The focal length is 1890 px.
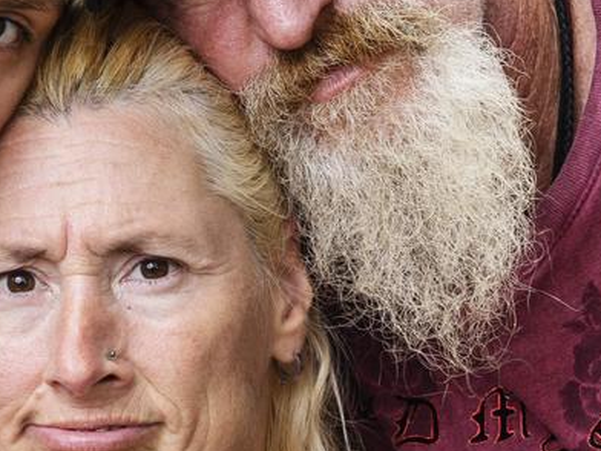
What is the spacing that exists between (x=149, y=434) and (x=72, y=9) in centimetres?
62

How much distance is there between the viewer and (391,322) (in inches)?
114

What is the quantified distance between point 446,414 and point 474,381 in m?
0.08

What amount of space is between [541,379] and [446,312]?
18 centimetres

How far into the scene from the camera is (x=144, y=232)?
103 inches

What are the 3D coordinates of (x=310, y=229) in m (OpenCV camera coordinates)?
(0.01, 0.01, 2.85)

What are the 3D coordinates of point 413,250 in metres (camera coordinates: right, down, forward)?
(0.17, 0.04, 2.84)

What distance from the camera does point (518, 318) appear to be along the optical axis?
2883mm

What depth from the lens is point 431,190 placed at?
277 cm

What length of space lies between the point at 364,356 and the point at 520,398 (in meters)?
0.28

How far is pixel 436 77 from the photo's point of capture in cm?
269

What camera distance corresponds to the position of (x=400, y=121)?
2.74 meters

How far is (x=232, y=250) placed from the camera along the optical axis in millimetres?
2702

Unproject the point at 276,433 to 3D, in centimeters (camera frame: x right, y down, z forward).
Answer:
(-4, 32, 291)

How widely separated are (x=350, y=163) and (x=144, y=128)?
312 millimetres

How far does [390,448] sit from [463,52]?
695 millimetres

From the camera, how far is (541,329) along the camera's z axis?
2.87m

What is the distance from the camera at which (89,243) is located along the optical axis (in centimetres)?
258
